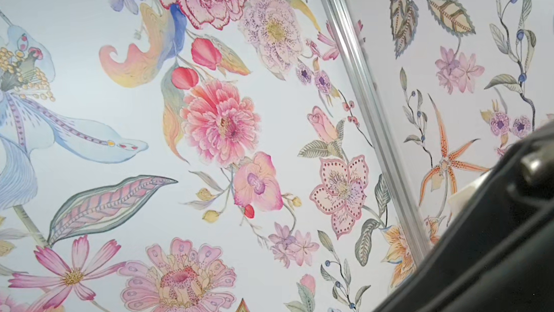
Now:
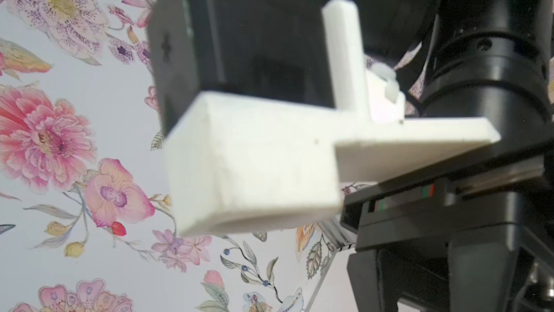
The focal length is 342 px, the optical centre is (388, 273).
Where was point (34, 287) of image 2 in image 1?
[171, 235]
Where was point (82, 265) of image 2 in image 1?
[211, 231]
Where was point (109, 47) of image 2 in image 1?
[296, 69]
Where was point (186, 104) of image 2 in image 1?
moved
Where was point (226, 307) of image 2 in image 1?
out of view
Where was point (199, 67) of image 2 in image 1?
moved
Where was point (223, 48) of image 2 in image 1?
moved
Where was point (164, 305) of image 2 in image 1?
[260, 291]
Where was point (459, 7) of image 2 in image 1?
moved
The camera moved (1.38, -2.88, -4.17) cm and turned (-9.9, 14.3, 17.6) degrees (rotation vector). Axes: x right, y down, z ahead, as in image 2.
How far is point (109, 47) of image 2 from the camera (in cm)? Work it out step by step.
Same point in image 1: (296, 69)
Lens distortion: small, but non-square pixels can throw off triangulation
Depth by eye ~ 55.7 cm
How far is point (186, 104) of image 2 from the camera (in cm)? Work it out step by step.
Same point in image 1: it moved, so can't triangulate
Depth by eye ~ 6.1 cm
